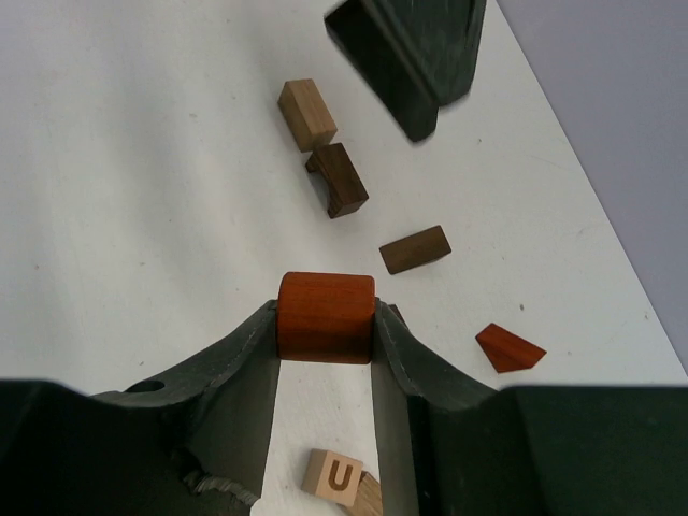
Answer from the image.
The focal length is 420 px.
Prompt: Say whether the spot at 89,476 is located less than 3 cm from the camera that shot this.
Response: no

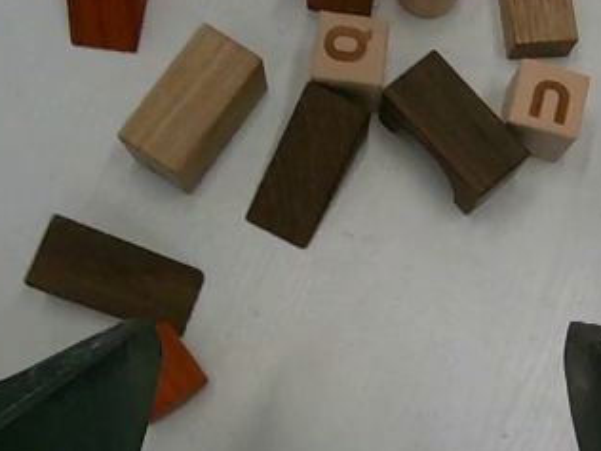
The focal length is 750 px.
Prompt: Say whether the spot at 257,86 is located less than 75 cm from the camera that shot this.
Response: yes

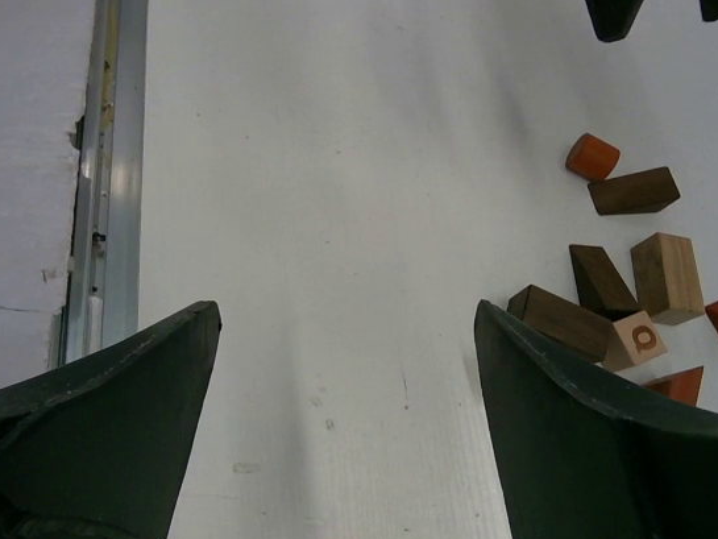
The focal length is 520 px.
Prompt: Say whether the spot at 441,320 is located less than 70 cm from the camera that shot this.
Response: yes

